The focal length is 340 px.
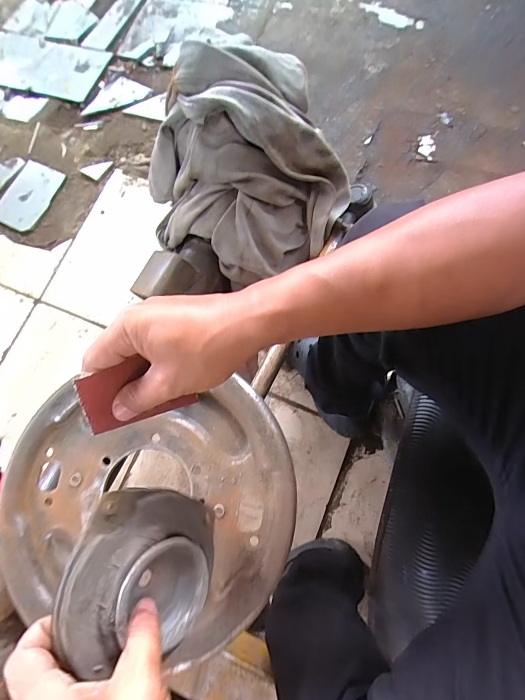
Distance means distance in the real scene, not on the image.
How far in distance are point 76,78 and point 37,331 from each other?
0.700 metres

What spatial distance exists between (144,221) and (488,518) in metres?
0.863

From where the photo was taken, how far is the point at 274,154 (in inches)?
14.45

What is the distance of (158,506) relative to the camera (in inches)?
10.83

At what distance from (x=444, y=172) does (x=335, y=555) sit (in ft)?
2.628

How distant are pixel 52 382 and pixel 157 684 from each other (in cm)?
70.0

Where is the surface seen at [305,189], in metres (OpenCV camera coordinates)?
(0.052, -0.192, 0.408)

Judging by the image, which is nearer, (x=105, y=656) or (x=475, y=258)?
(x=475, y=258)

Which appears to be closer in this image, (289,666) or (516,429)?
(516,429)

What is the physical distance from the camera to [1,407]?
73.5 cm

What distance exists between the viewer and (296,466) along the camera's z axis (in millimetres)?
682

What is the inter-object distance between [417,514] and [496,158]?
75.4 cm

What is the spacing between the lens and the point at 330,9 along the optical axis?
85.8 centimetres

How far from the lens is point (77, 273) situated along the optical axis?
2.662 ft

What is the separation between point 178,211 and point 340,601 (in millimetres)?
549

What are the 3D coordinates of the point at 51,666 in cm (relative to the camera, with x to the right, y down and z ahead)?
(-12.8, 19.2, 20.6)

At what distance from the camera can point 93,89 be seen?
35.21 inches

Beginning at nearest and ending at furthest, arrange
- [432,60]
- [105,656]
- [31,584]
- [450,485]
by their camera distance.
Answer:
1. [105,656]
2. [31,584]
3. [450,485]
4. [432,60]

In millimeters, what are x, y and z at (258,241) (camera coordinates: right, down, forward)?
(-5, -134, 416)

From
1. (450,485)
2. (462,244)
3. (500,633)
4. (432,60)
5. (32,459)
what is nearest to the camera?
(462,244)

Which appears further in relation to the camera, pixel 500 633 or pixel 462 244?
pixel 500 633

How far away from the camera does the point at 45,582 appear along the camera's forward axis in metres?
0.332

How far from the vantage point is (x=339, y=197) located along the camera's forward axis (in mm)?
406
